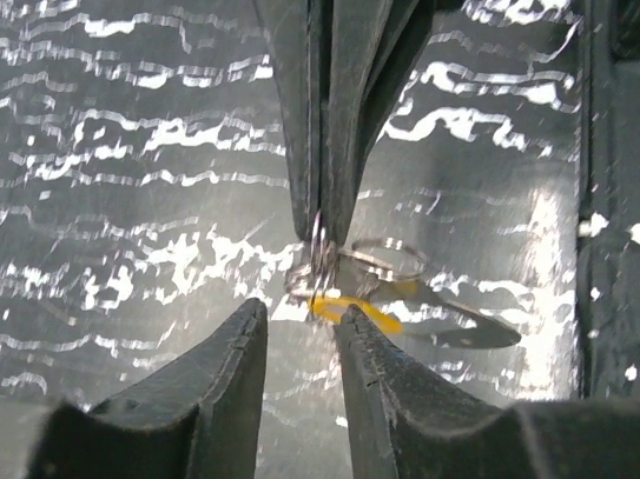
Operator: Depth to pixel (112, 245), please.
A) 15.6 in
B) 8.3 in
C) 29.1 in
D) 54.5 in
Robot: A
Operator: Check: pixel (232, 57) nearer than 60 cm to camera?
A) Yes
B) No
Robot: A
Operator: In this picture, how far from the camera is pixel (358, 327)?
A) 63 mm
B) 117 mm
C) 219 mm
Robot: B
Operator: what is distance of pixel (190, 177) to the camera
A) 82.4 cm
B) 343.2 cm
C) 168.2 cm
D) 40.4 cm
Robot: D
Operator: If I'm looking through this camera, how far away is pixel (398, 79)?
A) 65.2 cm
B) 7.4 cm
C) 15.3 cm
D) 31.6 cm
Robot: C
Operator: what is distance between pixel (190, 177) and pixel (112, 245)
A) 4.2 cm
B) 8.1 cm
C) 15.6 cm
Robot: B
